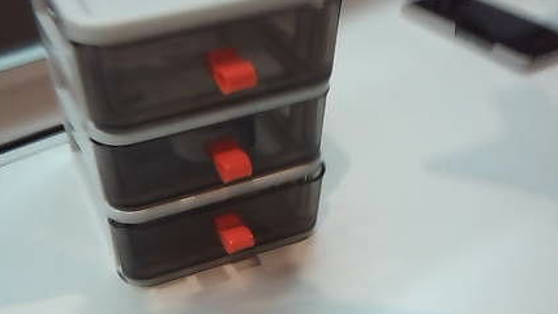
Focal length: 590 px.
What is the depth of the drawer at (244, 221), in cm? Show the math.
Real size: about 12.6 cm
Endpoints: (116, 256), (316, 203)
Size in pixels = sqrt((316 - 116)^2 + (256 - 203)^2) = 207 px
Distance from the camera = focal length * real size / size in pixels = 590 * 12.6 / 207 = 35.9 cm
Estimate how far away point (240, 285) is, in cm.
34.9
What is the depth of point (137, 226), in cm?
32.4
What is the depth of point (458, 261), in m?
0.357
